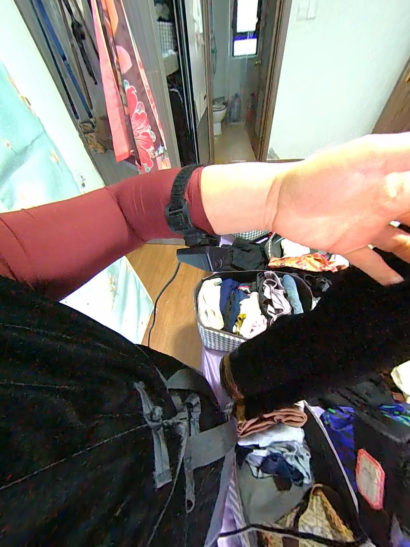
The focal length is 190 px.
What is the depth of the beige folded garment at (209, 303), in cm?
84.6
